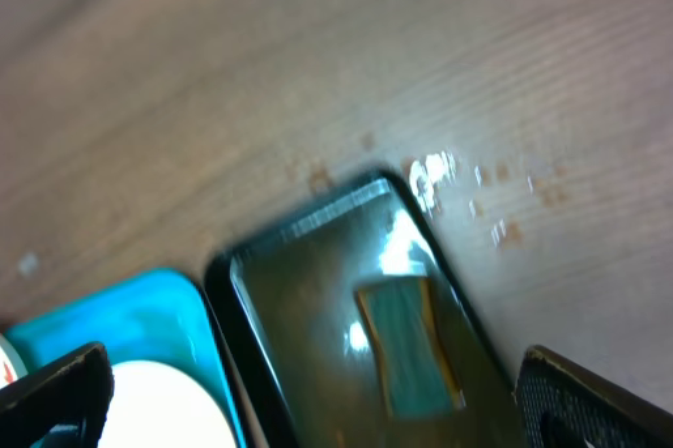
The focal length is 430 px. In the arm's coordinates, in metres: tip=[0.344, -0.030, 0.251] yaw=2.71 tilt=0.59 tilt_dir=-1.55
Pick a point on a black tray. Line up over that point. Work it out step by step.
Black tray: at (285, 278)
Going straight down, the gripper lands at: (405, 284)
Gap right in the image ≈ -0.103 m
Gap up in the image ≈ 0.002 m
Image right, in the arm's axes = (cos(yaw), sin(yaw)) = (cos(2.71), sin(2.71)) = (-0.908, 0.418)
Image up, in the arm's axes = (-sin(yaw), cos(yaw)) = (-0.418, -0.908)
Move = gap right × image right + gap up × image up = -0.103 × (-0.908, 0.418) + 0.002 × (-0.418, -0.908) = (0.093, -0.045) m
Target = tip + move = (0.344, -0.030) + (0.093, -0.045) = (0.437, -0.075) m
Distance to move = √(0.093² + (-0.045)²) = 0.103 m
Already lined up (within 0.02 m)? 0.103 ≥ 0.02, so no
